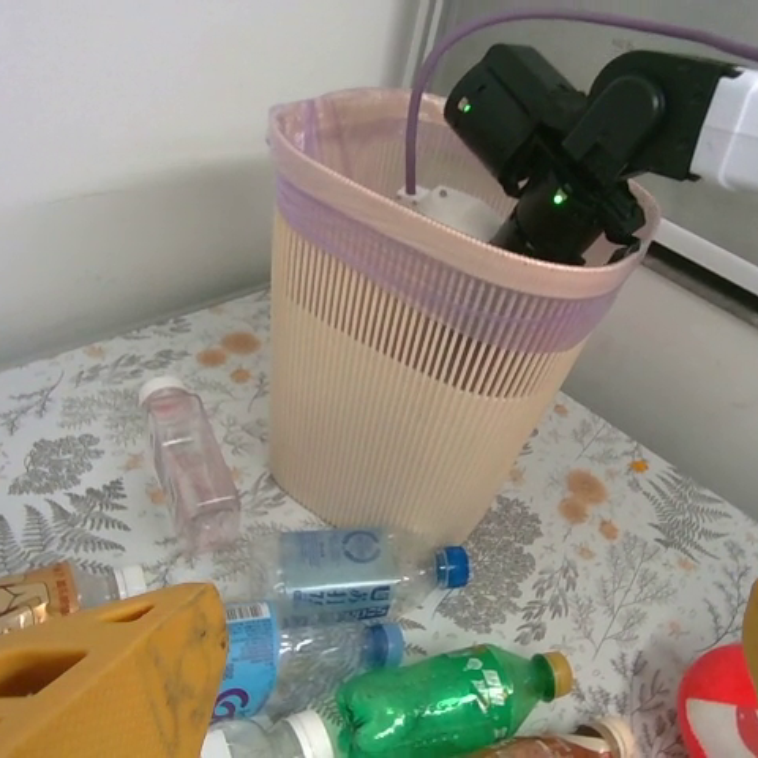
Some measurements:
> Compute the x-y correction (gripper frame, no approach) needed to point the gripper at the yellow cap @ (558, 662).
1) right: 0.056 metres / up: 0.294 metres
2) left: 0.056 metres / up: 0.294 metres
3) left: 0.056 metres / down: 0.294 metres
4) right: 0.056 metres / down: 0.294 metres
4
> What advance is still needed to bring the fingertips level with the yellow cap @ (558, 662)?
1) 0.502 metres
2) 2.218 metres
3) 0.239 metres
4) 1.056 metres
3
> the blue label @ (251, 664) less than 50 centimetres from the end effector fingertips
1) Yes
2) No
1
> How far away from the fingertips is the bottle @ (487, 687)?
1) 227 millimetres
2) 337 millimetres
2
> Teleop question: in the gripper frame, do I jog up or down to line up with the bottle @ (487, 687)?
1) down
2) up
1
